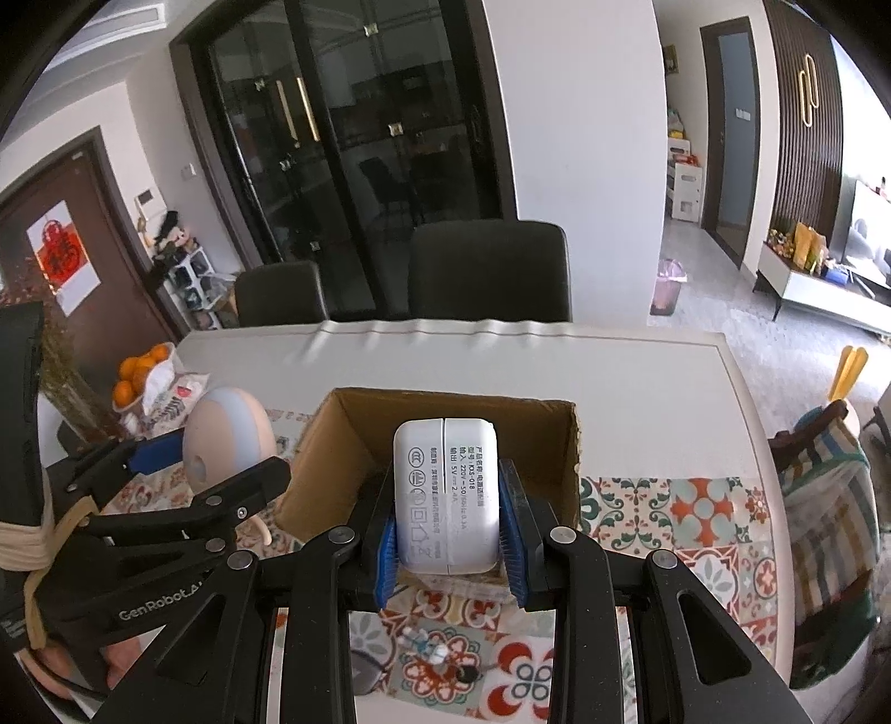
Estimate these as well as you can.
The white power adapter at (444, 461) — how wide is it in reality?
27 millimetres

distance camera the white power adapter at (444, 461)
88 millimetres

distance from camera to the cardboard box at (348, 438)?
361 millimetres

